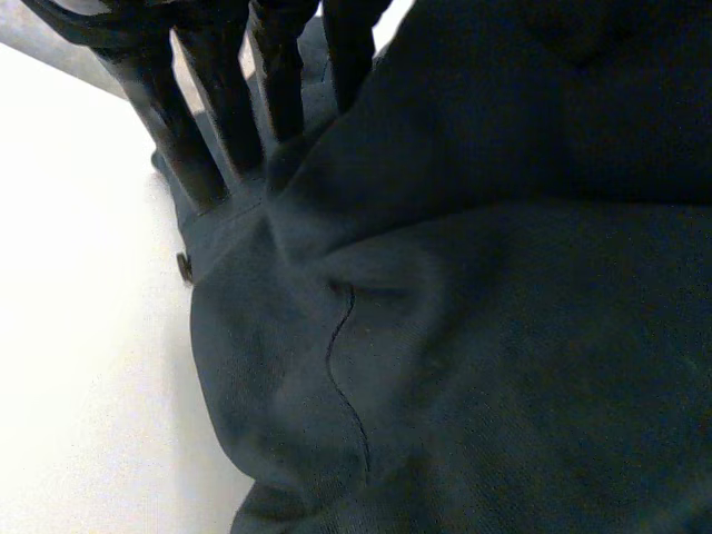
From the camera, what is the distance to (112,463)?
1.087ft

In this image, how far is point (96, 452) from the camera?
1.083ft

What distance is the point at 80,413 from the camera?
33.9 cm

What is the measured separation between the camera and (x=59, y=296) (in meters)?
0.383

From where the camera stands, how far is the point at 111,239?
17.54 inches

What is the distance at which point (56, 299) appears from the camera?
0.380m

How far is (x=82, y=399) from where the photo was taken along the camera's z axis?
13.62 inches

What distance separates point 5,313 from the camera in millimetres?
351

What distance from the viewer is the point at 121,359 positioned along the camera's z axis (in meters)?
0.381

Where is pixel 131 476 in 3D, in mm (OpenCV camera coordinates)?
(-173, 159, 333)
